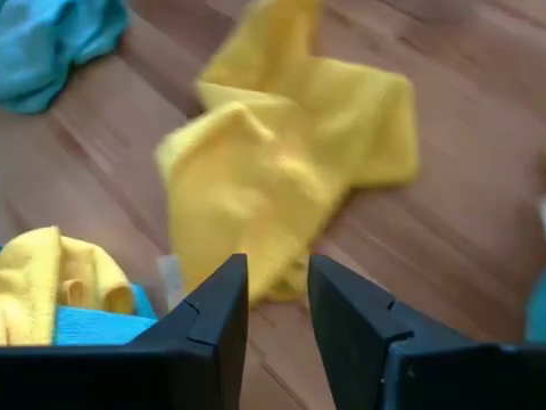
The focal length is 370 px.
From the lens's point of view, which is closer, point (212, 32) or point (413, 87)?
point (413, 87)

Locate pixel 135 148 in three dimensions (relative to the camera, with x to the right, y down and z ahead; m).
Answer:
(-0.122, -0.050, 0.321)

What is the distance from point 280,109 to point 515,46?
0.146 metres

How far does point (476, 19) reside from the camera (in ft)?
0.793

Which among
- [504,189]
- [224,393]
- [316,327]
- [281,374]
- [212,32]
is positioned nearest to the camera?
[224,393]

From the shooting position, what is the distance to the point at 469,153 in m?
0.231

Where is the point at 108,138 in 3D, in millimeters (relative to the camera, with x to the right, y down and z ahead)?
(-153, -62, 335)

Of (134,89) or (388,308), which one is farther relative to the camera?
(134,89)

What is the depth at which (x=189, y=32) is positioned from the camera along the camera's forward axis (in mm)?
320

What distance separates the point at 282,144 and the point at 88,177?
202 mm

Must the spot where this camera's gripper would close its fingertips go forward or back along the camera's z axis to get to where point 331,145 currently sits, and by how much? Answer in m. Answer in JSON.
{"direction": "forward", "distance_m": 0.124}

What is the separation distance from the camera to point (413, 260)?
0.761 ft

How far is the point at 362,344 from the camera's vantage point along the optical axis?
69mm

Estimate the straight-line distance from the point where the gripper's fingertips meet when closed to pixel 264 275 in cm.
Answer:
12.5

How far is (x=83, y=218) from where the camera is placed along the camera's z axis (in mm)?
330

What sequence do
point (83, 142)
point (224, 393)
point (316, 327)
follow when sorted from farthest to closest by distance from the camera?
point (83, 142) → point (316, 327) → point (224, 393)

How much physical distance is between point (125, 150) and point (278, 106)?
15.6 cm

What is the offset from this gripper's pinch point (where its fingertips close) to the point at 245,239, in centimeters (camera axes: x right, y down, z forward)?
(-2.1, 0.3, 12.3)

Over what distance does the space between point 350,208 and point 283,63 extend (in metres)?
0.115

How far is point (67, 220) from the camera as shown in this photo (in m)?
0.337

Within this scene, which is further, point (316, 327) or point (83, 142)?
point (83, 142)

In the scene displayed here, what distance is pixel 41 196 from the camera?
0.354 m

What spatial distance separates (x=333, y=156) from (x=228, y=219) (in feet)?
0.252

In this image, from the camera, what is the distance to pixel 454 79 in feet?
0.790

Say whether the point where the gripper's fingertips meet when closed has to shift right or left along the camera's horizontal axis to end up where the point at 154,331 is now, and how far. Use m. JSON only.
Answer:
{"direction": "left", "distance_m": 0.023}

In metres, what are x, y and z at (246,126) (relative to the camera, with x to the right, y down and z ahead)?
(-0.018, -0.051, 0.242)

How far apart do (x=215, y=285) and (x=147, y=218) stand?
0.796 feet
